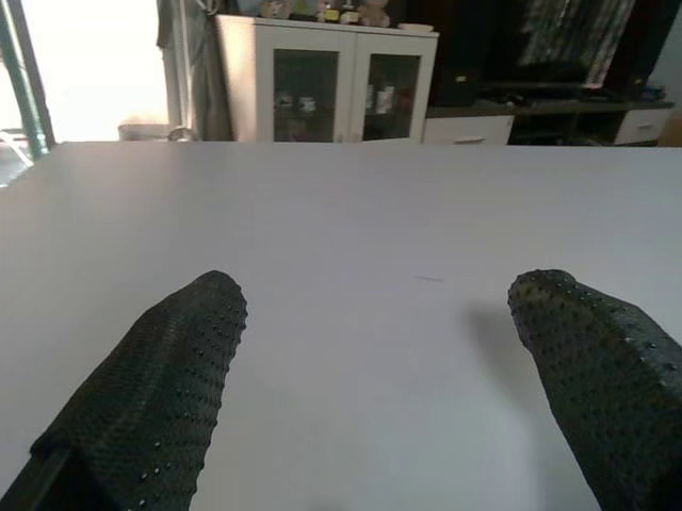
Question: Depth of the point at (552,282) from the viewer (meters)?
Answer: 0.090 meters

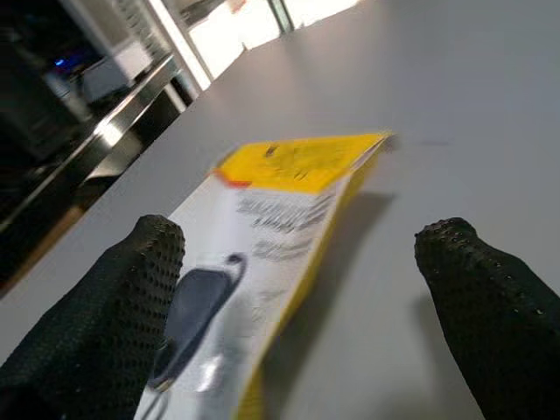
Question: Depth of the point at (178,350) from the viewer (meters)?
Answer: 0.139 meters

